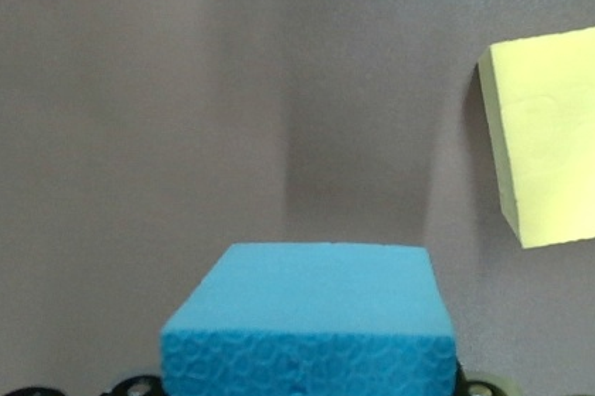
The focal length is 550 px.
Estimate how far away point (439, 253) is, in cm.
23.6
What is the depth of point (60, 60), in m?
0.252
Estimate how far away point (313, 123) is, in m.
0.238
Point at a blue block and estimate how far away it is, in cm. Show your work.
Location: (308, 357)
Opposite edges: (163, 364), (455, 364)
Span in the image = 455 − 163 = 292 px
Real span ≈ 5.8 cm
Depth = focal length × real span / span in the image = 550 × 5.8 / 292 = 10.9 cm
